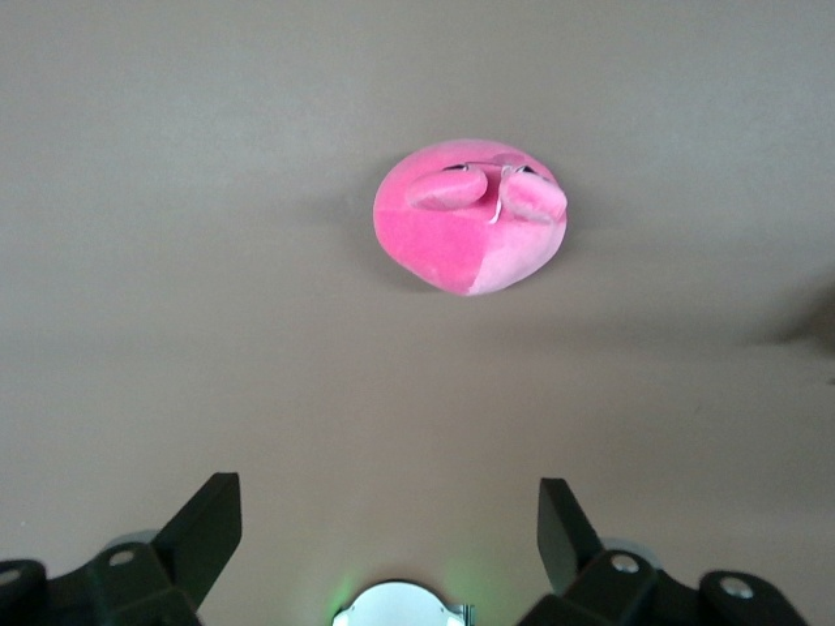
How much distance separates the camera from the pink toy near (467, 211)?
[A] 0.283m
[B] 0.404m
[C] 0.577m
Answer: [B]
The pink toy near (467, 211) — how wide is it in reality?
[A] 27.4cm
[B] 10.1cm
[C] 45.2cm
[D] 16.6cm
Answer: [D]
